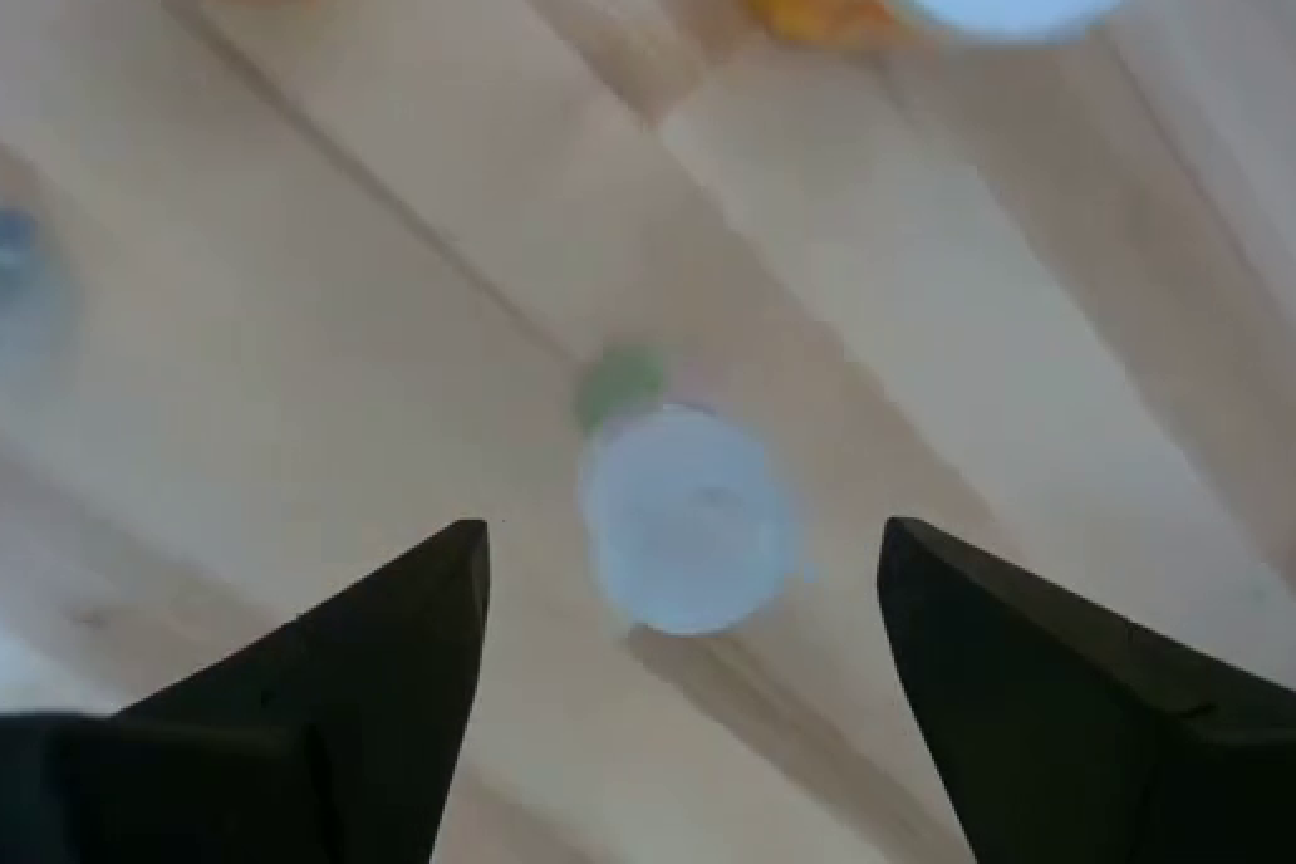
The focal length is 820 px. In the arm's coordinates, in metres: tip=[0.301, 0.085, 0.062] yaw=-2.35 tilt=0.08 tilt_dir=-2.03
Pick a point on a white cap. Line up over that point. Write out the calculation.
White cap: at (679, 513)
Where the gripper would land: (681, 514)
Gap right in the picture ≈ -0.001 m
Gap up in the picture ≈ 0.001 m
Picture right, in the arm's axes = (cos(yaw), sin(yaw)) = (cos(-2.35), sin(-2.35)) = (-0.703, -0.711)
Picture up, in the arm's axes = (-sin(yaw), cos(yaw)) = (0.711, -0.703)
Move = gap right × picture right + gap up × picture up = -0.001 × (-0.703, -0.711) + 0.001 × (0.711, -0.703) = (0.001, 0.000) m
Goal = tip + move = (0.301, 0.085) + (0.001, 0.000) = (0.302, 0.085) m
Length of the move = √(0.001² + 0.000²) = 0.001 m
Lined up before moving (within 0.02 m)? 0.001 < 0.02, so yes
